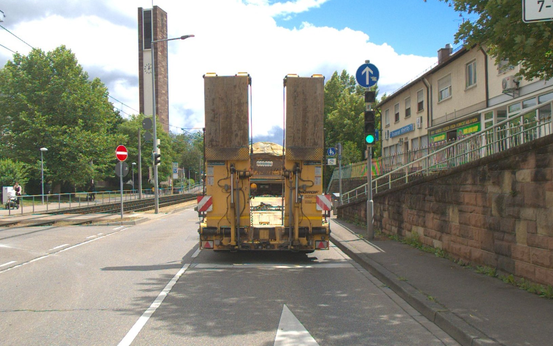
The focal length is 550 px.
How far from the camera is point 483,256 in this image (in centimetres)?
842

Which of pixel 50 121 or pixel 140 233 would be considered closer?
pixel 140 233

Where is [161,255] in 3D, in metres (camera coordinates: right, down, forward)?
(-2.47, 1.69, 11.65)

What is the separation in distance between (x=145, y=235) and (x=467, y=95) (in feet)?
65.6

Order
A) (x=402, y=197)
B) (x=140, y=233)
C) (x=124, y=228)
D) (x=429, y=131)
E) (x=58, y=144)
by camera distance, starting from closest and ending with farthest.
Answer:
(x=402, y=197)
(x=140, y=233)
(x=124, y=228)
(x=429, y=131)
(x=58, y=144)

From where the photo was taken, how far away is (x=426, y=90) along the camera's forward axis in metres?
36.4

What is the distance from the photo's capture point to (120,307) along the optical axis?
6797mm

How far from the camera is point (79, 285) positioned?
26.9 ft

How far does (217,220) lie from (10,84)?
139 ft

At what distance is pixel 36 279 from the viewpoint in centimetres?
886

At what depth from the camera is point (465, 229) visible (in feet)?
30.1

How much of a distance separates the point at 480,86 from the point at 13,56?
1552 inches

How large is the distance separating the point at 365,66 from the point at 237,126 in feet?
17.0

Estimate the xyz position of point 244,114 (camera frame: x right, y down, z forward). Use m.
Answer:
(-0.58, -1.02, 9.97)

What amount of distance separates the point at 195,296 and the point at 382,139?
141 ft

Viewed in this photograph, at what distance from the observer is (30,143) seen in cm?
5123

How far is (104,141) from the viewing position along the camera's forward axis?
154 feet

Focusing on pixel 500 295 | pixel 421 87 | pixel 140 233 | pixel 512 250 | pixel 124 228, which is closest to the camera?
pixel 500 295

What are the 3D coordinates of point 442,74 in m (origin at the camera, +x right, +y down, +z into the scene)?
(10.02, -5.65, 33.31)

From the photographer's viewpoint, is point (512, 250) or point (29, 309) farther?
point (512, 250)

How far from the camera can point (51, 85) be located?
154 ft

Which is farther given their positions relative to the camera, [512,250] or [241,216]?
[241,216]

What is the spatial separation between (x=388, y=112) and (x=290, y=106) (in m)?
38.0
